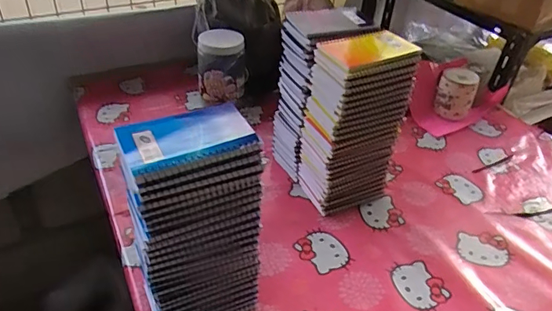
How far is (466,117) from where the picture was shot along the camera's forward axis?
3.407ft

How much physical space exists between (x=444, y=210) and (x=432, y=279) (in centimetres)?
16.0

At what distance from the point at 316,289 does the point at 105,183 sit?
1.344 ft

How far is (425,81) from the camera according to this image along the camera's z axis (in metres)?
1.065

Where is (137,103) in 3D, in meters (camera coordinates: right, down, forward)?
(-0.301, -0.113, 1.004)

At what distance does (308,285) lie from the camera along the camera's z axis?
67.6cm

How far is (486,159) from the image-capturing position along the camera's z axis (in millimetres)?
929

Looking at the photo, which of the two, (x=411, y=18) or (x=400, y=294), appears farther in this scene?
(x=411, y=18)

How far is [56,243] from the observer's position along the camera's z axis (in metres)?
1.234

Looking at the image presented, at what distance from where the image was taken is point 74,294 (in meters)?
1.257

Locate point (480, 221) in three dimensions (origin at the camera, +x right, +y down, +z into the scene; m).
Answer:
(0.350, 0.114, 0.793)

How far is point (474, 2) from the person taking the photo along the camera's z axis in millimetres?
1103

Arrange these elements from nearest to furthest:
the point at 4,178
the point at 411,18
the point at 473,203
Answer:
the point at 473,203, the point at 4,178, the point at 411,18

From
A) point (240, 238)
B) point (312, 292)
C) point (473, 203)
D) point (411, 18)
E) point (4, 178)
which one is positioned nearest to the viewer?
point (240, 238)

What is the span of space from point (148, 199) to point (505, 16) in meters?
0.953

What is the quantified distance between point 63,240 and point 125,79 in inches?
19.37

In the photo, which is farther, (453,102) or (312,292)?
(453,102)

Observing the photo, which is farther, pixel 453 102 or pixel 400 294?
pixel 453 102

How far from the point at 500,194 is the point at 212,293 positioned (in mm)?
576

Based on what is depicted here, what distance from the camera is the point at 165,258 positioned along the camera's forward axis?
0.499 m

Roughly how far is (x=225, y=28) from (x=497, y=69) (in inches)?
25.59

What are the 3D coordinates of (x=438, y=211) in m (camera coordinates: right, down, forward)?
(0.285, 0.098, 0.809)

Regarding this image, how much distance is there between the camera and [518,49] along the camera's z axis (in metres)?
1.068
